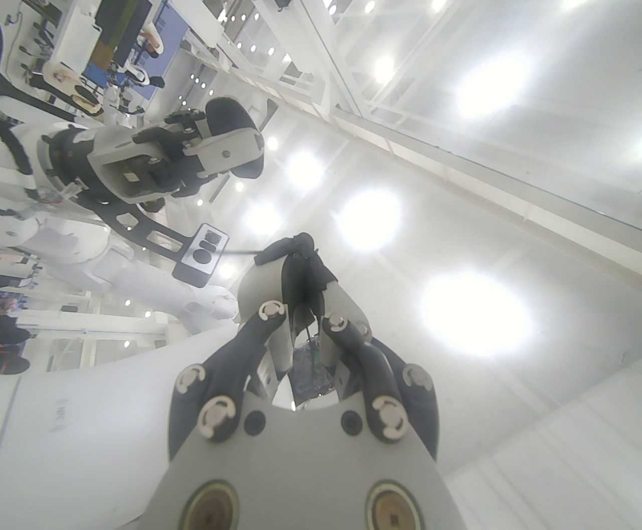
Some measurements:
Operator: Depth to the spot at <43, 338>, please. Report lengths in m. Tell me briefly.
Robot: 4.42 m or so.
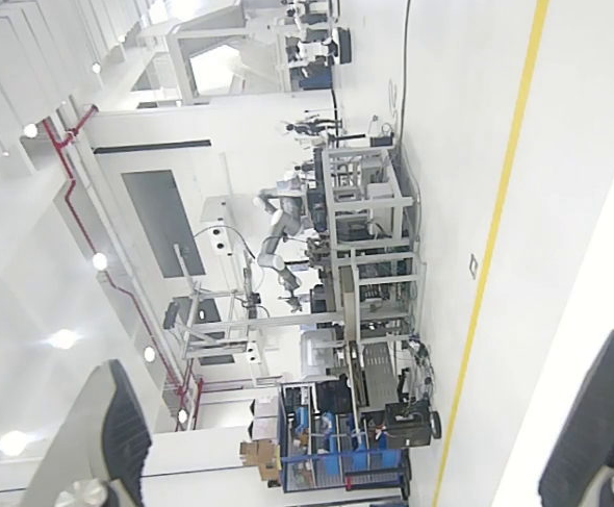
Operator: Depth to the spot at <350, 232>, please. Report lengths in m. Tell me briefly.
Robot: 4.21 m or so.
